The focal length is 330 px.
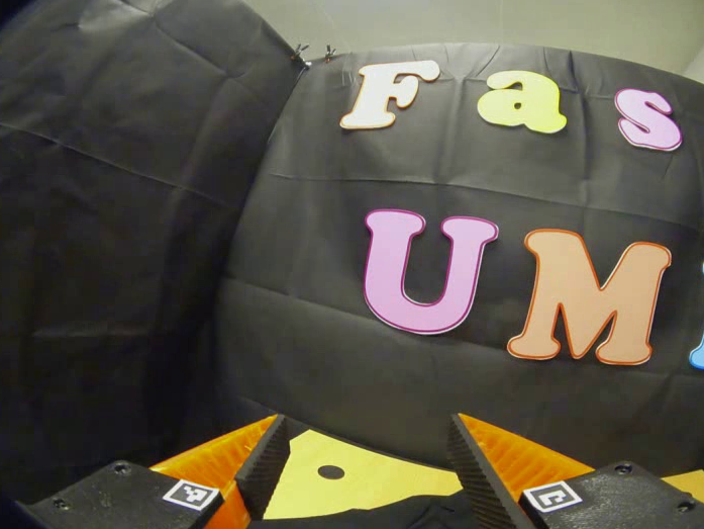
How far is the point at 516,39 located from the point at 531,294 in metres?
0.95

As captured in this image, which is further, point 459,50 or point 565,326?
point 459,50

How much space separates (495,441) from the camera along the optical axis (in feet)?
0.32

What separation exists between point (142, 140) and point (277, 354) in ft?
2.17

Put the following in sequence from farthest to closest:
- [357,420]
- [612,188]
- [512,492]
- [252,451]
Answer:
[357,420]
[612,188]
[252,451]
[512,492]

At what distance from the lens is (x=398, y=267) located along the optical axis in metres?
0.67

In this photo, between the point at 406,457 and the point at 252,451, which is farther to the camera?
the point at 406,457

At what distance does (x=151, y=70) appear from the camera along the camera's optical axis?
1.592 feet

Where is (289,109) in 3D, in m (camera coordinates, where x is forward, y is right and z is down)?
(0.973, -0.225, -0.604)

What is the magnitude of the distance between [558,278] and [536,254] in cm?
6.7

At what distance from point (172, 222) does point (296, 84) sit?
0.76 m

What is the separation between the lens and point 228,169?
83.0 centimetres

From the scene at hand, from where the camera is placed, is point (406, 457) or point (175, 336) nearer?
point (406, 457)

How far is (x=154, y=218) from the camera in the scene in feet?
2.05

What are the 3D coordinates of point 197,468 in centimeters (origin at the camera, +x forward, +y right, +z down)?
(7.7, -5.4, 7.7)

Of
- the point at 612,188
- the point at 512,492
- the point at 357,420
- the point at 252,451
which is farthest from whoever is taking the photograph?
the point at 357,420

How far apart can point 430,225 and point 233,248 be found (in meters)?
0.58

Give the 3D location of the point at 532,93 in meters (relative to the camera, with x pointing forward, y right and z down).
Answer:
(0.581, 0.430, -0.477)

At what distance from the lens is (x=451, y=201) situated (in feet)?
2.09

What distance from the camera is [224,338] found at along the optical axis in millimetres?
854

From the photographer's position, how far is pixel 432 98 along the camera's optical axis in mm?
721

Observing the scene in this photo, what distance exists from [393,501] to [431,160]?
2.617 ft

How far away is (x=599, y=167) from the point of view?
1.577 ft
